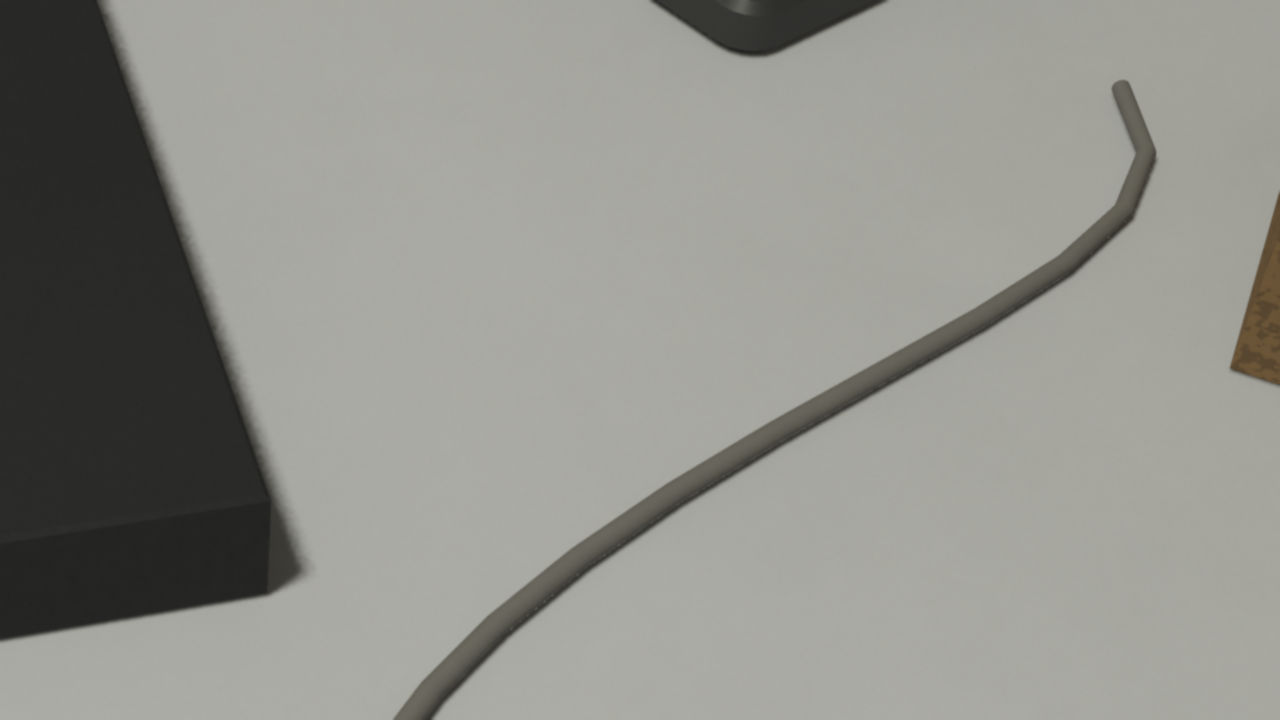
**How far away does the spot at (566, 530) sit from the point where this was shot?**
approximately 38.5 cm

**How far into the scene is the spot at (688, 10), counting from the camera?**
approximately 49.0 cm

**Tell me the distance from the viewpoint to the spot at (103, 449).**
approximately 35.6 cm

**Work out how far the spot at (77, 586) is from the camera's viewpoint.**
approximately 35.2 cm

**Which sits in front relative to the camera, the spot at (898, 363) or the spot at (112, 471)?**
the spot at (112, 471)

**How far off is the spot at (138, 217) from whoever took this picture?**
approximately 39.5 cm

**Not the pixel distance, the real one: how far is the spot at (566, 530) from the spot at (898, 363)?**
approximately 6.9 cm

